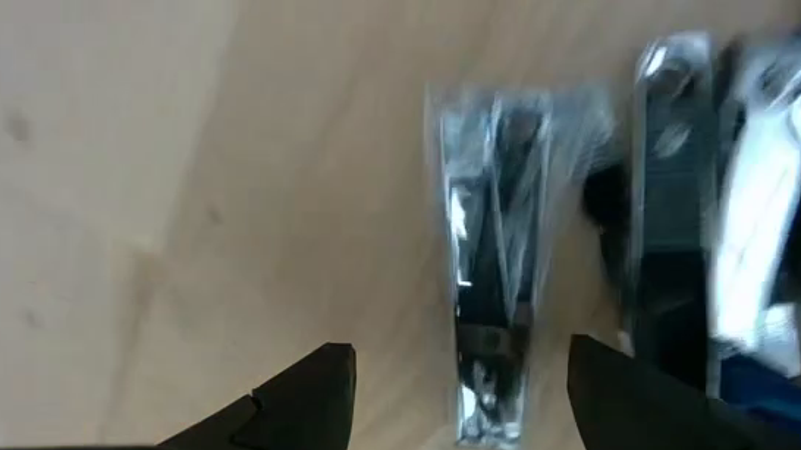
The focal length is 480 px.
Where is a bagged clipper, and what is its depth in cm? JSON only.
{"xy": [515, 139], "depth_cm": 9.2}
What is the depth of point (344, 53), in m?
0.090
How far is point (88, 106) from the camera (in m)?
0.095
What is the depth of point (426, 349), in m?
0.110
